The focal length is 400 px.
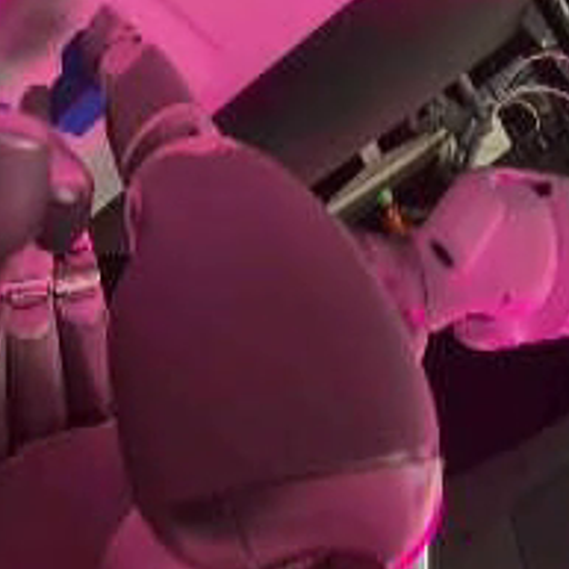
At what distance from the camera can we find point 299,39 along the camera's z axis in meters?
0.227

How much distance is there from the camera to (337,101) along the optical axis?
0.359 meters

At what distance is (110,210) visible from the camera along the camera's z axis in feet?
1.010

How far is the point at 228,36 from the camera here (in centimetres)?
18.0

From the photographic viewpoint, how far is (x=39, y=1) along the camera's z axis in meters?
0.096

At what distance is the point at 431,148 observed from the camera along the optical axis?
1.458 metres

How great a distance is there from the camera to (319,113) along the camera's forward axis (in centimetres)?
36.1

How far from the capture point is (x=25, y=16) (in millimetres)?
96

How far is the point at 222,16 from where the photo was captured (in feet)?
0.531
